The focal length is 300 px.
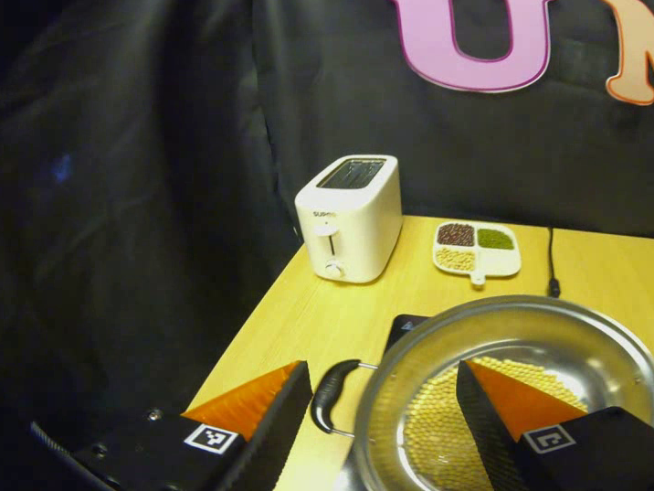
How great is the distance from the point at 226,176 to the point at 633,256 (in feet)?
2.955

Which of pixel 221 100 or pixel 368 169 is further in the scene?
pixel 221 100

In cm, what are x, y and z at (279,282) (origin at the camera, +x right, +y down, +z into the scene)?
(-8.1, 7.1, 48.7)

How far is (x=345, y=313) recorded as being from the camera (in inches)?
16.20

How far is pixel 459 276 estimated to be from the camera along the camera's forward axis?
1.419 ft

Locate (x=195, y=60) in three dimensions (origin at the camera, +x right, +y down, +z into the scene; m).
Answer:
(-0.294, -0.412, 0.431)

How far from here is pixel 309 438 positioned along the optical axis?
25.4 cm

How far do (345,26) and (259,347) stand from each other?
2.092 ft

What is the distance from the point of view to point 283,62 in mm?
497

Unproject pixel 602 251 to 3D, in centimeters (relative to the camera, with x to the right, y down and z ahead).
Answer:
(53.8, 1.6, 38.4)

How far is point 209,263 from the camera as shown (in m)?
0.609

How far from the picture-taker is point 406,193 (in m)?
0.595

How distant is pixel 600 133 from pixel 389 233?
0.445m

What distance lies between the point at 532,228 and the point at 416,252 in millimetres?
267

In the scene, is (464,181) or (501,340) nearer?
(501,340)

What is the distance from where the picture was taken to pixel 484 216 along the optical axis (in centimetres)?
54.0

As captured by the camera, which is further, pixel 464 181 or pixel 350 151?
pixel 350 151

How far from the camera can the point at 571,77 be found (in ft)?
0.875

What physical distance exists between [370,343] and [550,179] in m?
0.462

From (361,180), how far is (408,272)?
0.187 meters

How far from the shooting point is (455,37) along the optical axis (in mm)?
331
